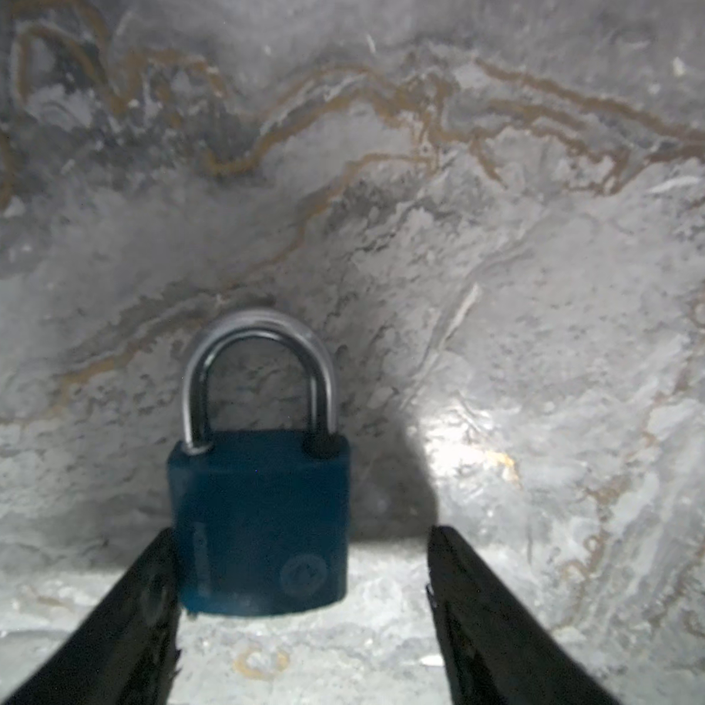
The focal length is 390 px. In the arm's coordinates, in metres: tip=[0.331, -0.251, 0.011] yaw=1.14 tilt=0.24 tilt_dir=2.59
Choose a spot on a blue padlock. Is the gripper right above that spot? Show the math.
Blue padlock: at (256, 486)
Where the gripper would land: (308, 558)
Offset right in the picture ≈ -0.010 m
Offset up in the picture ≈ 0.025 m
Picture right, in the arm's axes = (cos(yaw), sin(yaw)) = (cos(1.14), sin(1.14)) = (0.418, 0.909)
Picture up, in the arm's axes = (-sin(yaw), cos(yaw)) = (-0.909, 0.418)
Move = offset right × picture right + offset up × picture up = -0.010 × (0.418, 0.909) + 0.025 × (-0.909, 0.418) = (-0.027, 0.001) m
Target = tip + move = (0.331, -0.251) + (-0.027, 0.001) = (0.304, -0.250) m
Distance to move = √((-0.027)² + 0.001²) = 0.027 m
Lined up (within 0.02 m)? 0.027 ≥ 0.02, so no
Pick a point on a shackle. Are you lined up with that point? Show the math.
Shackle: at (248, 324)
Where the gripper would land: (308, 558)
Offset right in the picture ≈ -0.013 m
Offset up in the picture ≈ 0.054 m
Picture right, in the arm's axes = (cos(yaw), sin(yaw)) = (cos(1.14), sin(1.14)) = (0.418, 0.909)
Picture up, in the arm's axes = (-sin(yaw), cos(yaw)) = (-0.909, 0.418)
Move = offset right × picture right + offset up × picture up = -0.013 × (0.418, 0.909) + 0.054 × (-0.909, 0.418) = (-0.055, 0.011) m
Target = tip + move = (0.331, -0.251) + (-0.055, 0.011) = (0.276, -0.240) m
Distance to move = √((-0.055)² + 0.011²) = 0.056 m
Lined up (within 0.02 m)? 0.056 ≥ 0.02, so no
